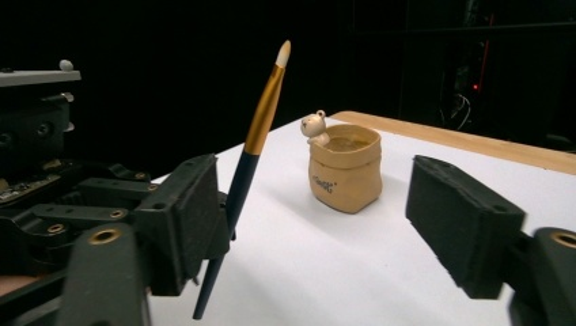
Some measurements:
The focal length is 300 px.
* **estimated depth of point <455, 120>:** 1.77m
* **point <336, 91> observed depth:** 1.45m
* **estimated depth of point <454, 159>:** 0.39m
